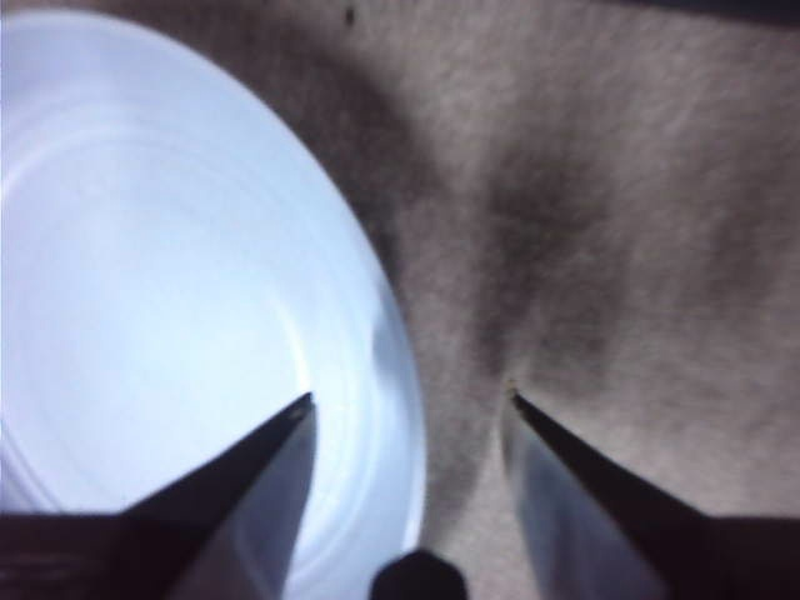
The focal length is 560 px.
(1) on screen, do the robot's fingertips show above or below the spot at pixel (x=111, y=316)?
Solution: below
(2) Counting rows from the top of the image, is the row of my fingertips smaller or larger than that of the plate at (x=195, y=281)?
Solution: larger
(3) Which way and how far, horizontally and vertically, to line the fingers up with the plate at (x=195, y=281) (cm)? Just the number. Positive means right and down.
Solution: -6.5, -1.6
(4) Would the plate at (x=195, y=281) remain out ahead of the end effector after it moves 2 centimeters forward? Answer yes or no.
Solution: yes
